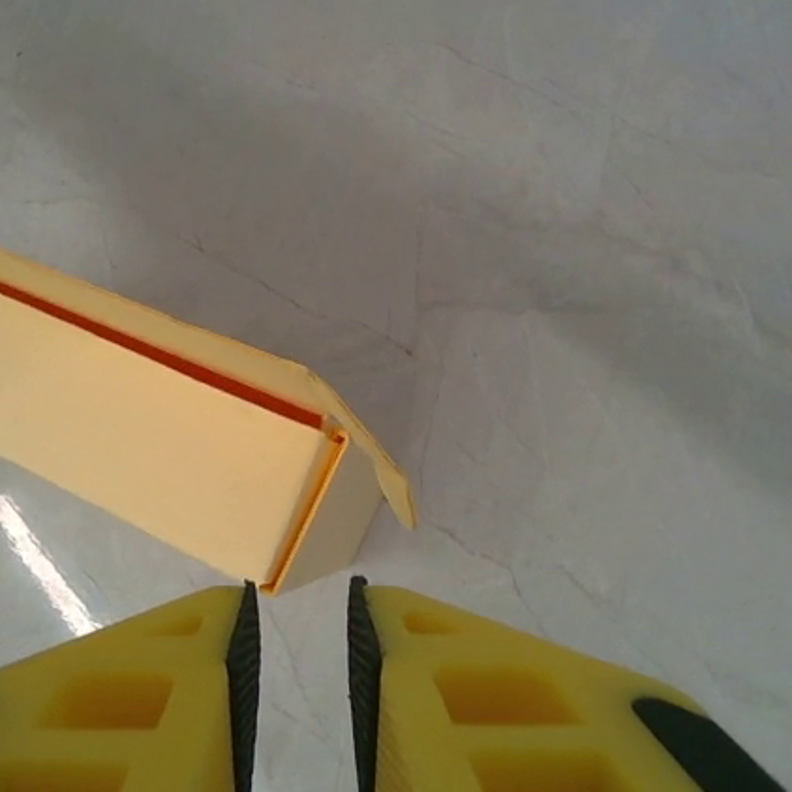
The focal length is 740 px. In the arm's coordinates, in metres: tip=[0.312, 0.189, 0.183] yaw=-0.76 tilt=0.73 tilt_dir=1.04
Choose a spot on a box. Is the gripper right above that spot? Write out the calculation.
Box: pixel (94, 402)
Spot straight below the gripper: (403, 568)
Gap right in the image ~ -0.067 m
Gap up in the image ~ 0.044 m
Image right, in the arm's axes = (cos(yaw), sin(yaw)) = (cos(-0.76), sin(-0.76)) = (0.725, -0.689)
Image up, in the arm's axes = (-sin(yaw), cos(yaw)) = (0.689, 0.725)
Move = gap right * image right + gap up * image up = -0.067 * (0.725, -0.689) + 0.044 * (0.689, 0.725) = (-0.018, 0.078) m
Target = tip + move = (0.312, 0.189) + (-0.018, 0.078) = (0.294, 0.267) m
Length of the move = sqrt((-0.018)**2 + 0.078**2) = 0.080 m
Lined up (within 0.02 m)? 0.080 >= 0.02, so no
